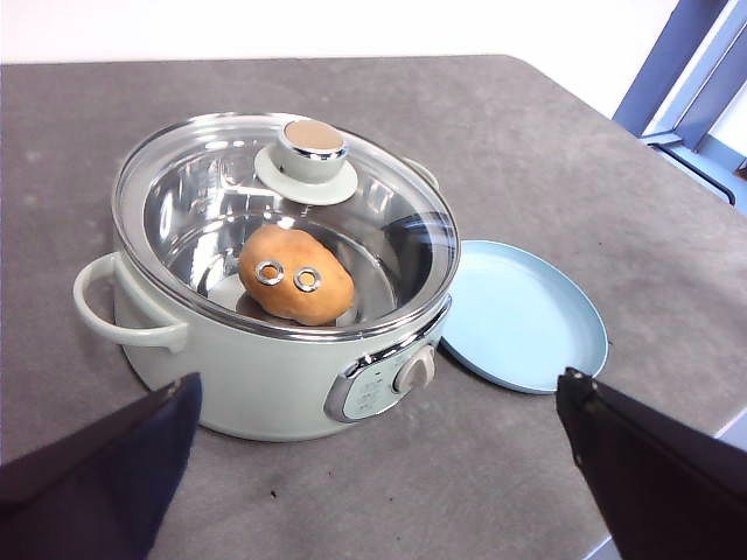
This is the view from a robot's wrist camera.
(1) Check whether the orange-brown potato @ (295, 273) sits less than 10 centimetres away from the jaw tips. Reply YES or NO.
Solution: NO
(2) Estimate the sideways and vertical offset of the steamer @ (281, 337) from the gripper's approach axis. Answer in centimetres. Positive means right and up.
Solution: -5.6, -6.2
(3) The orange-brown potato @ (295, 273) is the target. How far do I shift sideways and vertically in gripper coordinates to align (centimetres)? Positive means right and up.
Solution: -6.1, -5.4
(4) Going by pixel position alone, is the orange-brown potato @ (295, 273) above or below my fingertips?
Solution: above
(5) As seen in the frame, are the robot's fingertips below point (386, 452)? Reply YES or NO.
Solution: NO
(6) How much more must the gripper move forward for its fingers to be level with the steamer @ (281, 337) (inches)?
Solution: 5.9
